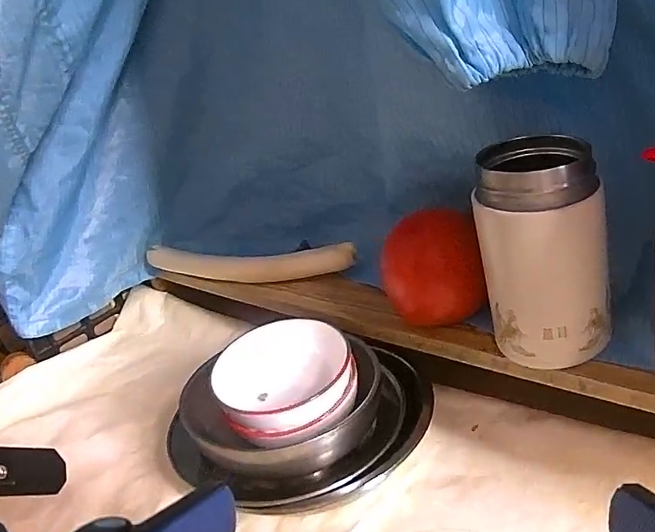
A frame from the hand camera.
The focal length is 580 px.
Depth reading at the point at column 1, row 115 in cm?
35.8 centimeters

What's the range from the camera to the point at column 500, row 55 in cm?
21.2 centimeters

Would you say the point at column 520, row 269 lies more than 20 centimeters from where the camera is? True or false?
true

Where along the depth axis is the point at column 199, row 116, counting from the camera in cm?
48.0 centimeters

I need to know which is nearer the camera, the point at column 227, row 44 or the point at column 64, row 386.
the point at column 227, row 44

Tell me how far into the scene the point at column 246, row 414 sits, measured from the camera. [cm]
30.8 centimeters

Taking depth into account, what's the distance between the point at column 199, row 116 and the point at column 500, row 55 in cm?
32.3 centimeters

